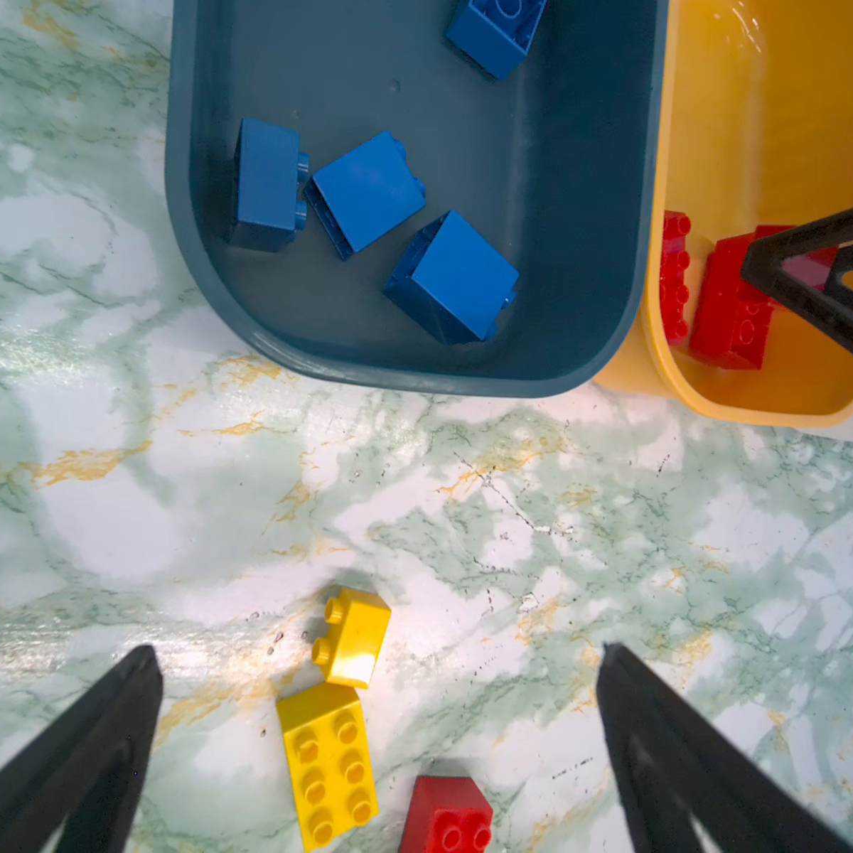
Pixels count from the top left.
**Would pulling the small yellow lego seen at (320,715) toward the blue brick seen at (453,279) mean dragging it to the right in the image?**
yes

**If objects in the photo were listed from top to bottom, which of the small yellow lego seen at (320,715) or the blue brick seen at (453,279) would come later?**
the small yellow lego

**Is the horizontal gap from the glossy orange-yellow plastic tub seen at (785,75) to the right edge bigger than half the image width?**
no

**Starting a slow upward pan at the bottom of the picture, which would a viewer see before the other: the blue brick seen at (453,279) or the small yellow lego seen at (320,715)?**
the small yellow lego

